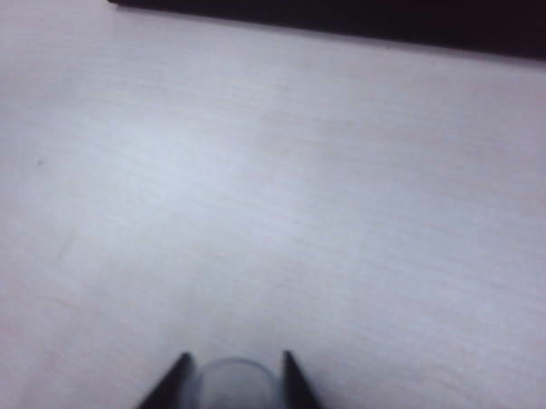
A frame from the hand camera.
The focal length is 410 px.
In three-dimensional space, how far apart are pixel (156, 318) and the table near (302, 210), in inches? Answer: 2.1 in.
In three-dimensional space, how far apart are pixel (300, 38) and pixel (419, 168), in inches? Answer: 2.9 in.
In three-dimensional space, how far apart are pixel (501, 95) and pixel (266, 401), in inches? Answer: 4.5 in.
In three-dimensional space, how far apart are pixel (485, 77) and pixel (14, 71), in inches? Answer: 7.9 in.
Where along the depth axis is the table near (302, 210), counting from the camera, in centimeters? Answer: 12.8 cm.
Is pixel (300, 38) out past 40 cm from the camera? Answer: No.
